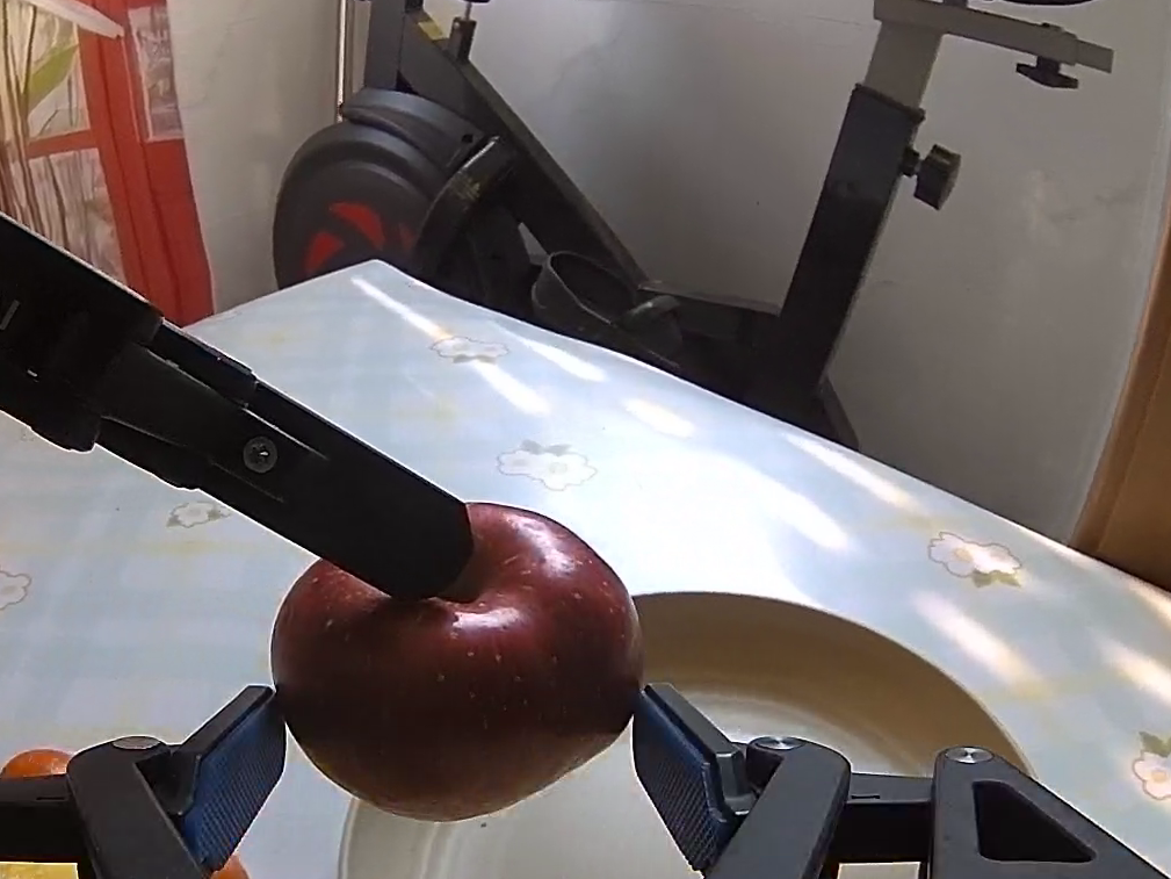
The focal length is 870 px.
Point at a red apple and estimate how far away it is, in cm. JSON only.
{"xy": [443, 710], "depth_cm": 11.7}
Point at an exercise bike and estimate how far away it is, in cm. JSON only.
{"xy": [425, 175], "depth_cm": 98.0}
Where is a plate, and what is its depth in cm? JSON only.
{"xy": [572, 862], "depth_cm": 23.0}
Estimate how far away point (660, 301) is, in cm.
67.9
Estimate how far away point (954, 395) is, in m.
0.936
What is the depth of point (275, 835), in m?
0.246
